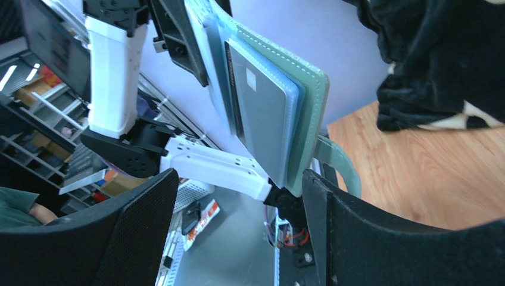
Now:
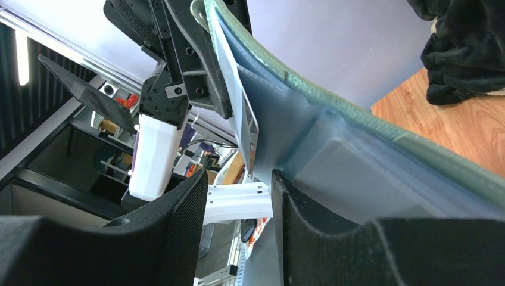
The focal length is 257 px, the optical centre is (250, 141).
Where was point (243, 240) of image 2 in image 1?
[183, 233]
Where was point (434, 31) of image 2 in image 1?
[391, 72]
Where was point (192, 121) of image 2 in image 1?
[160, 101]
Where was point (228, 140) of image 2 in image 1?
[190, 128]
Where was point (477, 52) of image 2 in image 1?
[418, 93]
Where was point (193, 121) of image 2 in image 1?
[162, 102]
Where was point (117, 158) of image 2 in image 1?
[24, 137]
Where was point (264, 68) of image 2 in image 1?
moved
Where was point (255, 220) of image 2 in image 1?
[199, 214]
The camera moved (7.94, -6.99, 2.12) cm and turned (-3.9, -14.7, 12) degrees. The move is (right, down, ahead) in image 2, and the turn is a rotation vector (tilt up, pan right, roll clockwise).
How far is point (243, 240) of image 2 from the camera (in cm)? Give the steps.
Match in image 1: (183, 233)
Lens distortion: small
Corrected for the turn = (183, 233) rotated by (3.9, 14.7, -12) degrees = (268, 216)
Shift in x = 268 - 243 = 25 px
Pixels from centre = 268 - 250 = 18 px
Depth = (focal length × move right - pixels from centre × move ahead) / shift = (257 × 7.94 - 18 × 2.12) / 25 = (2040.58 - 38.16) / 25 = 2002.42 / 25 = 80.1 cm
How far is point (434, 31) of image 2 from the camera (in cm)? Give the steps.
Match in image 1: (391, 72)
Lens distortion: small
Corrected for the turn = (391, 72) rotated by (3.9, 14.7, -12) degrees = (473, -6)
Shift in x = 473 - 434 = 39 px
Pixels from centre = 473 - 250 = 223 px
Depth = (focal length × move right - pixels from centre × move ahead) / shift = (257 × 7.94 - 223 × 2.12) / 39 = (2040.58 - 472.76) / 39 = 1567.82 / 39 = 40.2 cm
